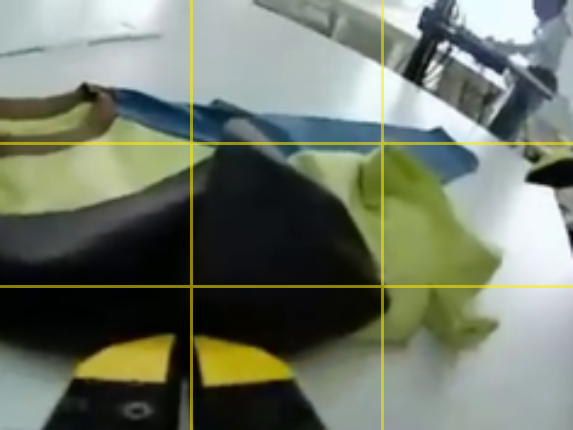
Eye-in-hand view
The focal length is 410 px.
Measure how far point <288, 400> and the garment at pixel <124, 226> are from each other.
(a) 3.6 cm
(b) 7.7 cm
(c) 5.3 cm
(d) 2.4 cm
b
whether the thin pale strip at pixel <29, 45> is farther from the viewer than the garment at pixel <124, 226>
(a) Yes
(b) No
a
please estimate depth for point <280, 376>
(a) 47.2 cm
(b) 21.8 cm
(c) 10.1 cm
c
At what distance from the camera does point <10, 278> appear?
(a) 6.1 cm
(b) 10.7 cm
b
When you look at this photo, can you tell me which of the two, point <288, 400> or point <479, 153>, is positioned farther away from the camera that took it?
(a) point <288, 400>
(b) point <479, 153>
b
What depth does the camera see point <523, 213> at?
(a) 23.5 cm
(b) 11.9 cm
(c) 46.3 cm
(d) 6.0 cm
c
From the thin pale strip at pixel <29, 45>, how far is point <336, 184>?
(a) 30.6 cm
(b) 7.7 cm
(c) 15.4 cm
a
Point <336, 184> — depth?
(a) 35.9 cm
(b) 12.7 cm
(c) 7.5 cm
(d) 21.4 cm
d
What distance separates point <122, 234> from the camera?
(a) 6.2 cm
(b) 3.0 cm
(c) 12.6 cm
c
